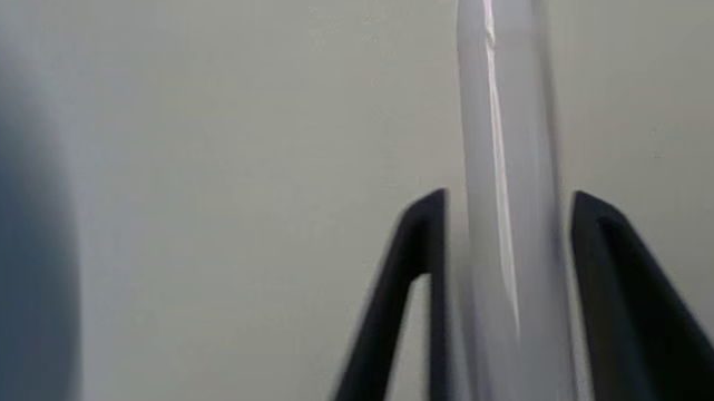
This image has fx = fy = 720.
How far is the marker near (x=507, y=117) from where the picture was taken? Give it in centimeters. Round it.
12 cm from the camera.

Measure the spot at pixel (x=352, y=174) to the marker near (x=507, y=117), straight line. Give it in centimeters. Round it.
Straight line: 4 cm.

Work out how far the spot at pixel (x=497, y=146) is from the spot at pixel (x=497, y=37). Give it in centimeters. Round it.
~2 cm

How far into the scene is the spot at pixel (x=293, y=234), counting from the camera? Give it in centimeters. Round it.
Roughly 15 cm.

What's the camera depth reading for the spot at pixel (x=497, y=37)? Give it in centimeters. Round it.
It's 13 cm away.

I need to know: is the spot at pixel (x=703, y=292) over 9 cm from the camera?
Yes

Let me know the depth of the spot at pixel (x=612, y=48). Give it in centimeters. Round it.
Somewhere near 14 cm.

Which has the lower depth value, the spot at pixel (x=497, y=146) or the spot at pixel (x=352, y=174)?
The nearer one is the spot at pixel (x=497, y=146).

